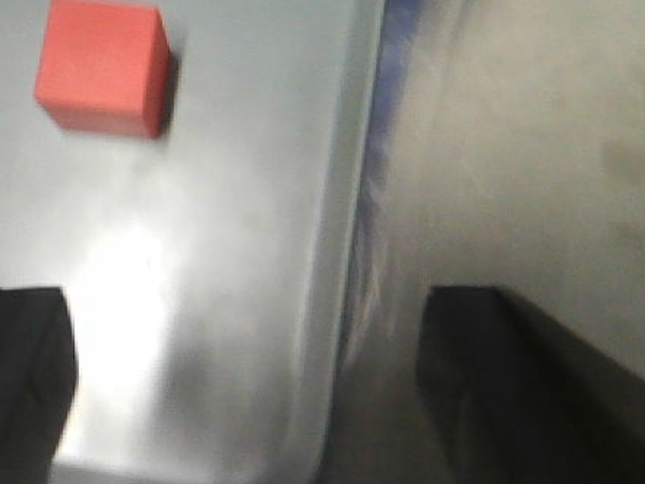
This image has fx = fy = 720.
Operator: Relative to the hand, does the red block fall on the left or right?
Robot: The answer is left.
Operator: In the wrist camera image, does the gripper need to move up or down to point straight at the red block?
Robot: Up.
